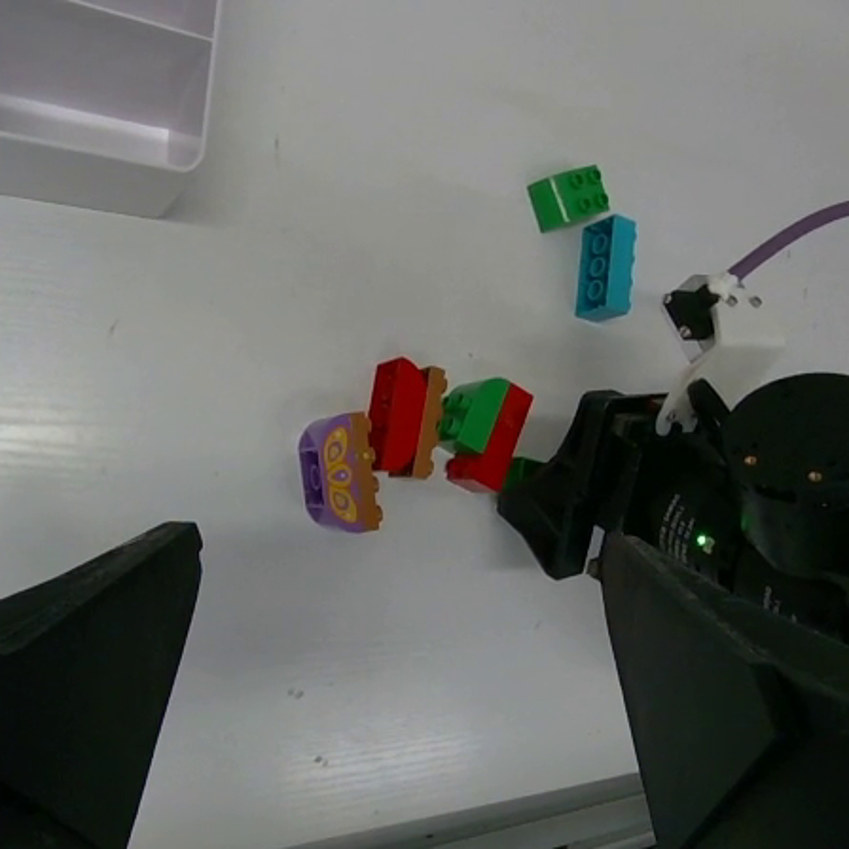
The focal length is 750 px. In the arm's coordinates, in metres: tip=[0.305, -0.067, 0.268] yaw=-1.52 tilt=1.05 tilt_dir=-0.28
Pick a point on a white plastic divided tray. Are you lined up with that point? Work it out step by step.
White plastic divided tray: pixel (76, 162)
Going straight down, the gripper lands at: (164, 528)
Offset right in the image ≈ -0.050 m
Offset up in the image ≈ 0.153 m
Image right, in the arm's axes = (cos(yaw), sin(yaw)) = (cos(-1.52), sin(-1.52)) = (0.051, -0.999)
Image up, in the arm's axes = (-sin(yaw), cos(yaw)) = (0.999, 0.051)
Move = offset right · image right + offset up · image up = -0.050 · (0.051, -0.999) + 0.153 · (0.999, 0.051) = (0.150, 0.058) m
New position = tip + move = (0.305, -0.067) + (0.150, 0.058) = (0.455, -0.009) m
Length of the move = √(0.150² + 0.058²) = 0.161 m
Lined up (within 0.02 m)? 0.161 ≥ 0.02, so no
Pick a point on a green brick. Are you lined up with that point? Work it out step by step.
Green brick: pixel (571, 196)
Going straight down, the gripper lands at: (164, 528)
Offset right in the image ≈ 0.242 m
Offset up in the image ≈ 0.215 m
Image right, in the arm's axes = (cos(yaw), sin(yaw)) = (cos(-1.52), sin(-1.52)) = (0.051, -0.999)
Image up, in the arm's axes = (-sin(yaw), cos(yaw)) = (0.999, 0.051)
Move = offset right · image right + offset up · image up = 0.242 · (0.051, -0.999) + 0.215 · (0.999, 0.051) = (0.227, -0.231) m
New position = tip + move = (0.305, -0.067) + (0.227, -0.231) = (0.532, -0.298) m
Length of the move = √(0.227² + (-0.231)²) = 0.324 m
Lined up (within 0.02 m)? 0.324 ≥ 0.02, so no
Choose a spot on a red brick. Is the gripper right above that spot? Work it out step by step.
Red brick: pixel (400, 414)
Going straight down, the gripper lands at: (164, 528)
Offset right in the image ≈ 0.116 m
Offset up in the image ≈ 0.062 m
Image right, in the arm's axes = (cos(yaw), sin(yaw)) = (cos(-1.52), sin(-1.52)) = (0.051, -0.999)
Image up, in the arm's axes = (-sin(yaw), cos(yaw)) = (0.999, 0.051)
Move = offset right · image right + offset up · image up = 0.116 · (0.051, -0.999) + 0.062 · (0.999, 0.051) = (0.068, -0.113) m
New position = tip + move = (0.305, -0.067) + (0.068, -0.113) = (0.373, -0.180) m
Length of the move = √(0.068² + (-0.113)²) = 0.132 m
Lined up (within 0.02 m)? 0.132 ≥ 0.02, so no
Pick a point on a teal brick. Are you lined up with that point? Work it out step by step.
Teal brick: pixel (605, 266)
Going straight down, the gripper lands at: (164, 528)
Offset right in the image ≈ 0.265 m
Offset up in the image ≈ 0.171 m
Image right, in the arm's axes = (cos(yaw), sin(yaw)) = (cos(-1.52), sin(-1.52)) = (0.051, -0.999)
Image up, in the arm's axes = (-sin(yaw), cos(yaw)) = (0.999, 0.051)
Move = offset right · image right + offset up · image up = 0.265 · (0.051, -0.999) + 0.171 · (0.999, 0.051) = (0.184, -0.256) m
New position = tip + move = (0.305, -0.067) + (0.184, -0.256) = (0.489, -0.323) m
Length of the move = √(0.184² + (-0.256)²) = 0.315 m
Lined up (within 0.02 m)? 0.315 ≥ 0.02, so no
